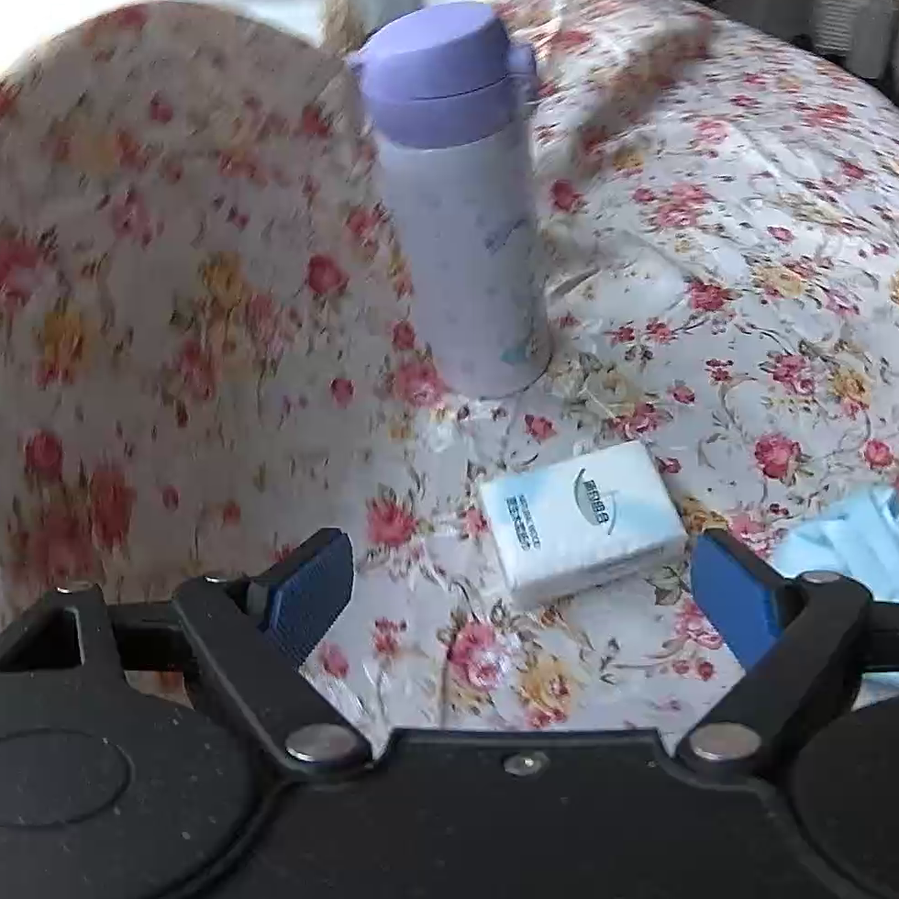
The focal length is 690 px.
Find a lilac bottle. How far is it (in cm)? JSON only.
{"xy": [446, 83], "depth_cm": 21.5}
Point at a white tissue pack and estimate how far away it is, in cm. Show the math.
Pixel: (593, 518)
Endpoints: (497, 548), (666, 492)
Span in pixels = sqrt((666 - 497)**2 + (548 - 492)**2) = 178 px
Physical span ~ 6.9 cm
Depth = focal length * physical span / span in pixels = 690 * 6.9 / 178 = 26.7 cm
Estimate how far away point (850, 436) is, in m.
0.304
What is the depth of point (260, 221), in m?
0.293
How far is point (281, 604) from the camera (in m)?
0.099
